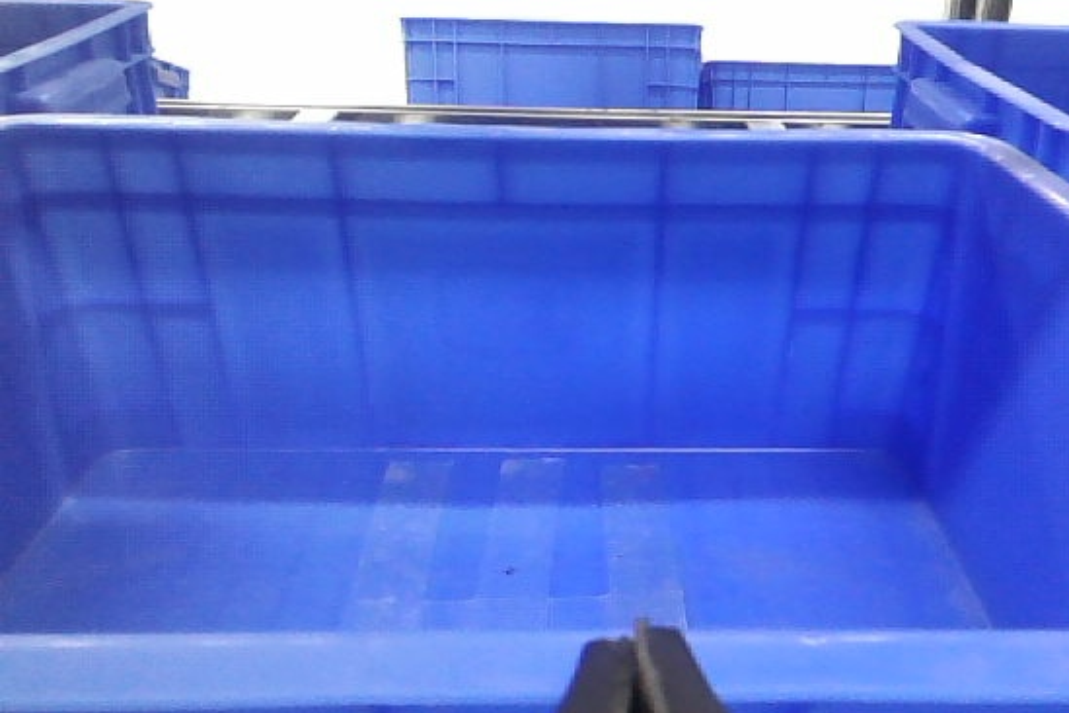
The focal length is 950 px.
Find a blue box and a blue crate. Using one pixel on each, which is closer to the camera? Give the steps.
Blue box: pixel (71, 55), depth ≈ 51.3 cm
Blue crate: pixel (577, 65), depth ≈ 101.2 cm
Compare the depths: 51.3 < 101.2
Answer: blue box
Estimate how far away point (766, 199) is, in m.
0.397
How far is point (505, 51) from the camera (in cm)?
100.9
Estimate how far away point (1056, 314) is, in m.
0.324
